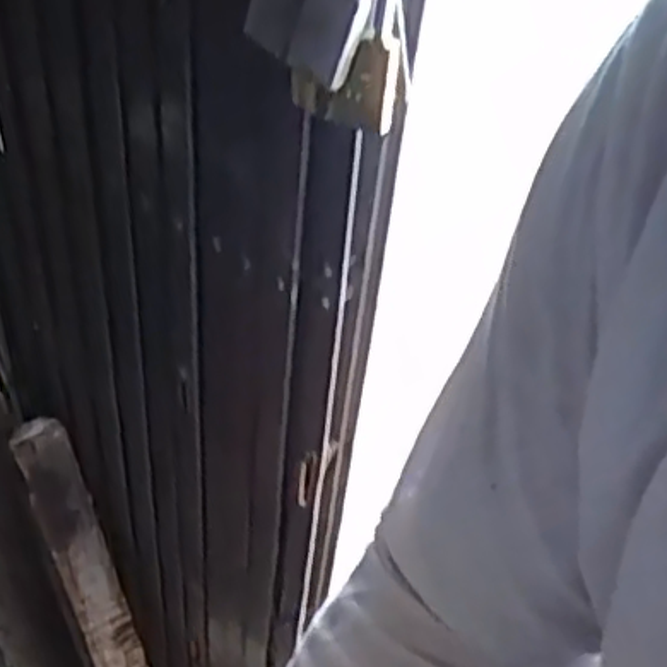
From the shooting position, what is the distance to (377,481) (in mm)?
781

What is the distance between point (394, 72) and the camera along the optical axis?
516 mm

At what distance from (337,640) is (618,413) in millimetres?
164

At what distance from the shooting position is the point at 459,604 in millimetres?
327

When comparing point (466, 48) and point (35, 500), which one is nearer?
point (466, 48)

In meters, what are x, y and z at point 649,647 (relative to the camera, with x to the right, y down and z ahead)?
(0.075, 0.075, 0.240)

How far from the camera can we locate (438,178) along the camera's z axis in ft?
2.056

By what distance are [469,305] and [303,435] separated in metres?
0.147

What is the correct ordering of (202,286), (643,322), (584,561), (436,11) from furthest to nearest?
(202,286) → (436,11) → (584,561) → (643,322)

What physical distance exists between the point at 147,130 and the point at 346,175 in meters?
0.190

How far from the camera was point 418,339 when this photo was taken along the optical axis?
0.695m

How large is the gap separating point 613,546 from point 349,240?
1.209 ft

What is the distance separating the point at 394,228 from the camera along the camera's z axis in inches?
24.83

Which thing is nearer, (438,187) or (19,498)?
(438,187)

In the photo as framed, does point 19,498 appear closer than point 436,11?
No

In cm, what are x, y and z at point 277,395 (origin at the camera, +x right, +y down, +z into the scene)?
(-4.0, 4.6, 72.8)

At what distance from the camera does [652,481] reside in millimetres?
229

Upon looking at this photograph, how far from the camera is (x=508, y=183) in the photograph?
0.660 metres

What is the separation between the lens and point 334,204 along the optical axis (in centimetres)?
57.1

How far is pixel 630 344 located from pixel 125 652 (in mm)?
880

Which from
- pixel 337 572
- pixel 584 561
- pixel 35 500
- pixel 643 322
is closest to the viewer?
pixel 643 322

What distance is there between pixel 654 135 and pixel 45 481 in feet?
2.644

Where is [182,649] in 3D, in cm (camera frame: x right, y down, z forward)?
(-16.9, 35.4, 109.2)
